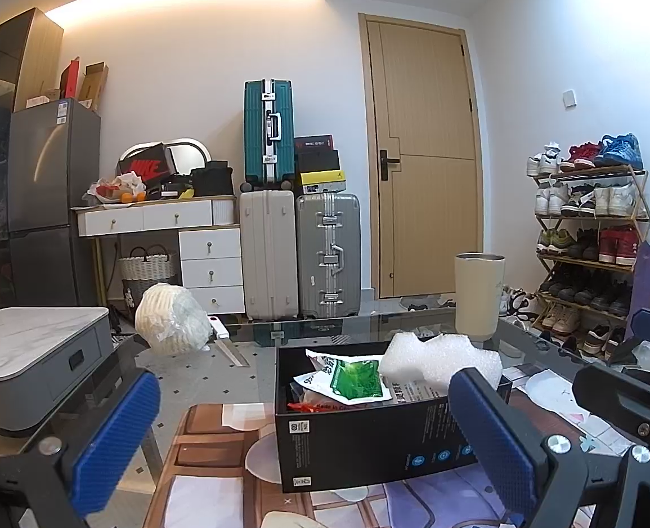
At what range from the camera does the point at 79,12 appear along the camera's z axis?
5.599 feet

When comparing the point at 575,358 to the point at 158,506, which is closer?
the point at 158,506

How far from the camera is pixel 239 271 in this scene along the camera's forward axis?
71.93 inches

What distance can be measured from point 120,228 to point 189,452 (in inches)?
70.27

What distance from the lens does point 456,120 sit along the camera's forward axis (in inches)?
93.07

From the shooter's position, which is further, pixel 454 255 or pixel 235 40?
pixel 454 255

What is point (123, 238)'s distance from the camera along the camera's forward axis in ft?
6.448

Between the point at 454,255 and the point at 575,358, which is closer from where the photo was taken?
the point at 575,358

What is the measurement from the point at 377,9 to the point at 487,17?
89.3 centimetres

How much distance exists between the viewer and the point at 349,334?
1.974 feet

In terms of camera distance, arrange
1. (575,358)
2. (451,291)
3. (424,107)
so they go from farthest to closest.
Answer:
(451,291)
(424,107)
(575,358)

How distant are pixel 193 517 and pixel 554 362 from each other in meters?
0.466

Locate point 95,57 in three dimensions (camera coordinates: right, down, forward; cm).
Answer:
(-170.2, -159.0, 184.0)

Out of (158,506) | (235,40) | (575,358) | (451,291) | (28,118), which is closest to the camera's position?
(158,506)

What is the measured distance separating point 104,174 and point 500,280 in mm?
2458

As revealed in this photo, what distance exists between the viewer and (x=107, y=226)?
1.650m

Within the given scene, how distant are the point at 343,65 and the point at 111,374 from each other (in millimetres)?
2400

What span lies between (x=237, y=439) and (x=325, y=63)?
2.445 meters

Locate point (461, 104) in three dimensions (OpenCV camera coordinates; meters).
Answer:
(1.081, -1.241, 2.351)

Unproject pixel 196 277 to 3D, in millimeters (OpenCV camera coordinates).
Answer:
(-697, 74, 1795)

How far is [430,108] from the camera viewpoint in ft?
7.608

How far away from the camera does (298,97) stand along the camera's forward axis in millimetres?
2164

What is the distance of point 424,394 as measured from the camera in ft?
0.744
